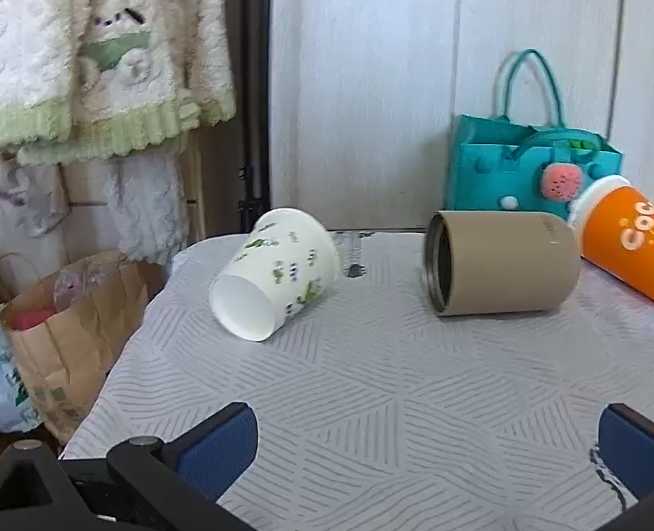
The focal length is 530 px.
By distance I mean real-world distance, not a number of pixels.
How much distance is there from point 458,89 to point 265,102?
14.28 inches

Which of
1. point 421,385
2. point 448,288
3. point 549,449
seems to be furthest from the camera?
point 448,288

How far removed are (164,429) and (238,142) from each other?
1.063 m

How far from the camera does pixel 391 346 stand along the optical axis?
0.341 meters

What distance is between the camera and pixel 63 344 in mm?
867

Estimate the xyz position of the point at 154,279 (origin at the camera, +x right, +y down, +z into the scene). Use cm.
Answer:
(-37.3, 2.8, 111.3)

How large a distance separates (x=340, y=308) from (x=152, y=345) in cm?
13.8

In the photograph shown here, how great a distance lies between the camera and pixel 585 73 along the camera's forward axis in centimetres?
92.9

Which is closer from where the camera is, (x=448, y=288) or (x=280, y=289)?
(x=280, y=289)

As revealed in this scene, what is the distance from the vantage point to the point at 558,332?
0.350 meters

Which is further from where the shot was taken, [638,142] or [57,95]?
[638,142]

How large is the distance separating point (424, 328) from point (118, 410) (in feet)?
0.678

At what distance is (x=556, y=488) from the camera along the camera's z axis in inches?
8.62

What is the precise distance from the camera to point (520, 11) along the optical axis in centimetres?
88.3

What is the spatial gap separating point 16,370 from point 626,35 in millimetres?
1395

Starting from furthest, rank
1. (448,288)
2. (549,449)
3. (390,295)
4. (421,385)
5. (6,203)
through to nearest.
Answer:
(6,203), (390,295), (448,288), (421,385), (549,449)

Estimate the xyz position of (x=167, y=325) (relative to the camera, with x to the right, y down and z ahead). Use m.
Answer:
(-0.112, 0.040, 0.359)

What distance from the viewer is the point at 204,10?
2.705ft

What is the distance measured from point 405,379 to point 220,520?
0.808 feet

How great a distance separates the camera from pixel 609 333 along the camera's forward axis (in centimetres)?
34.4

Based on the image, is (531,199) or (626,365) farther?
(531,199)

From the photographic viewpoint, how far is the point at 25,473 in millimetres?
83

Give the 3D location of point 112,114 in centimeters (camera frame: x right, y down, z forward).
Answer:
(-28.4, -19.4, 63.8)
